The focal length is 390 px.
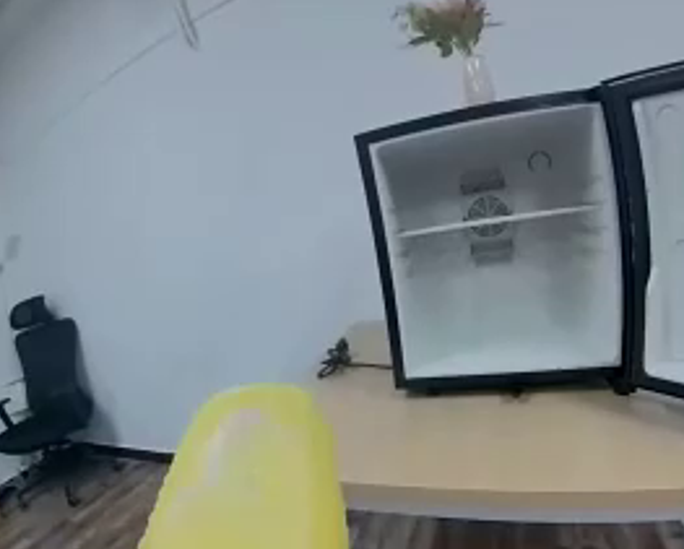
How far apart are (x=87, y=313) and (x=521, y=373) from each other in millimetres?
2114

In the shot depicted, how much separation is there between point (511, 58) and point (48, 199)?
7.449ft

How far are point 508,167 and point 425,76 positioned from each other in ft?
2.29

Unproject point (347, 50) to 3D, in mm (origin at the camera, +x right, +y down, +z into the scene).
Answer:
(45, -811, 1409)

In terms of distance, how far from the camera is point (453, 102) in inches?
52.86

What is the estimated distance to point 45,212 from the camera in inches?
73.85

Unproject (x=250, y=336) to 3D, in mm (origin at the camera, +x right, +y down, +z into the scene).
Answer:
(-387, 264, 1646)

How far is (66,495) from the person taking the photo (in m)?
1.50

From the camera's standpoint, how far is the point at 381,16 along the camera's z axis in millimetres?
1363

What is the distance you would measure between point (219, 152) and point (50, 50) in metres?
1.33

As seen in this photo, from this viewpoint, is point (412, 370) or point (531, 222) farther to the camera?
point (531, 222)

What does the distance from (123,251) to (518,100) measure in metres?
1.77

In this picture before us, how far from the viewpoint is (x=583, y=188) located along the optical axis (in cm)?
71.4

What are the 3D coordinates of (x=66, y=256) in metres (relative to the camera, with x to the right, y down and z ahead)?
(-1.515, -0.165, 1.873)

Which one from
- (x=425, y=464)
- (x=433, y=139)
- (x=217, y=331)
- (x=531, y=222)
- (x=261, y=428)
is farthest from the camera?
(x=217, y=331)

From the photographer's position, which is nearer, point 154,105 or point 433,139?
point 433,139

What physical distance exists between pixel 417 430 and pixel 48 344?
7.285 feet

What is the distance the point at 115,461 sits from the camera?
194.5cm

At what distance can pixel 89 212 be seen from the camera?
1792 mm

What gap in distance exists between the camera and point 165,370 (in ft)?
5.89

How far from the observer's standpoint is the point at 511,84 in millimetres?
1267

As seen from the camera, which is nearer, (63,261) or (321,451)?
(321,451)

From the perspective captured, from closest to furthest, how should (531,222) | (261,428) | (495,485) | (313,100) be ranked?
(261,428), (495,485), (531,222), (313,100)
